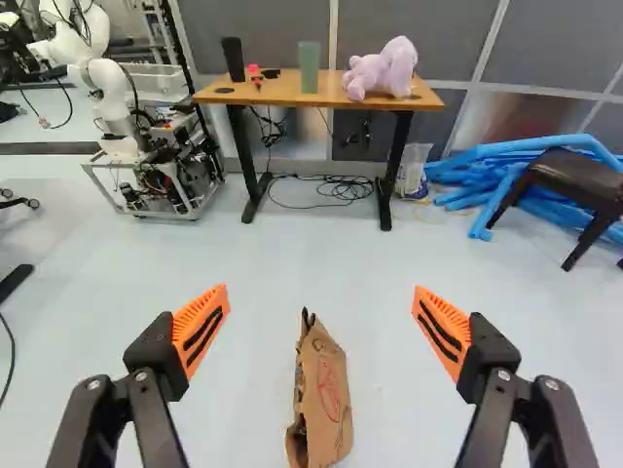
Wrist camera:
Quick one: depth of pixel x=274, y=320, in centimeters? 102.9 centimeters
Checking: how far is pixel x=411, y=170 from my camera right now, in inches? 58.4 inches
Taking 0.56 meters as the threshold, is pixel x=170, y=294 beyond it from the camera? Yes
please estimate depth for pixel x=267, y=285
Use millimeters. 1152 millimeters
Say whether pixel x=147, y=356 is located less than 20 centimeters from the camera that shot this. Yes
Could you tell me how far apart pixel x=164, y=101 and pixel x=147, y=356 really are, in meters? 1.345 meters
